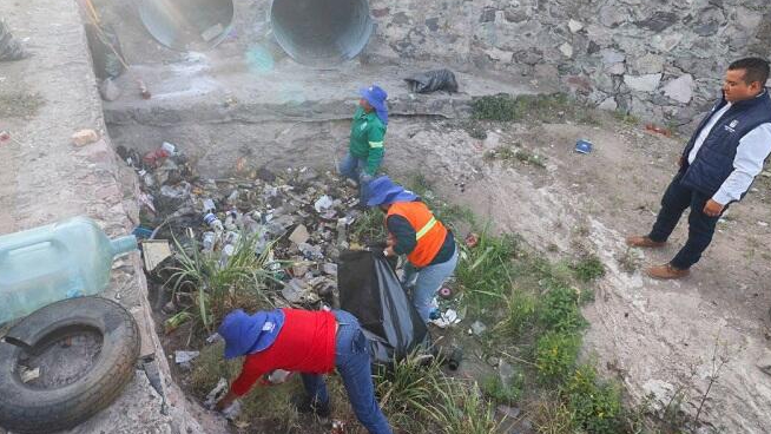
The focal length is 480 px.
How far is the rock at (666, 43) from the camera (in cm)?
585.4
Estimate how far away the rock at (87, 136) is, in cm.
353.7
